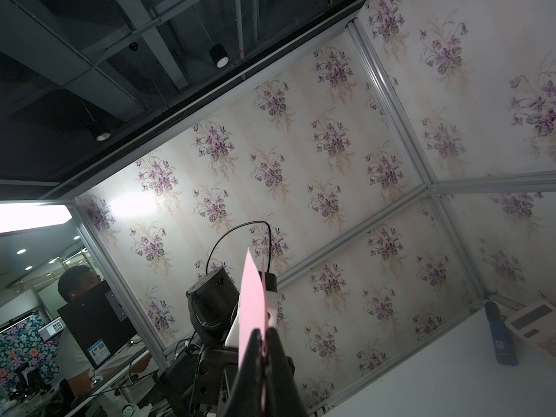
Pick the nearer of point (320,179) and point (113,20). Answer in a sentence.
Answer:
The nearer one is point (320,179).
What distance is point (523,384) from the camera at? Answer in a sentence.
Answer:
That's 573 mm.
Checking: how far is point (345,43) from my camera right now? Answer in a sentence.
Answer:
The depth is 778 mm.
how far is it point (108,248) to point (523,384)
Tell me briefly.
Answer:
Straight line: 1132 mm.
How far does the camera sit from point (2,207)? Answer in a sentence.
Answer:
Point (2,207) sits about 446 mm away.
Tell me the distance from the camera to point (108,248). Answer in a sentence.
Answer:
That's 714 mm.
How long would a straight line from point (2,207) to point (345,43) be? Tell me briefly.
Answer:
Roughly 996 mm in a straight line.
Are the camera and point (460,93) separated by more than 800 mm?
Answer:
No.
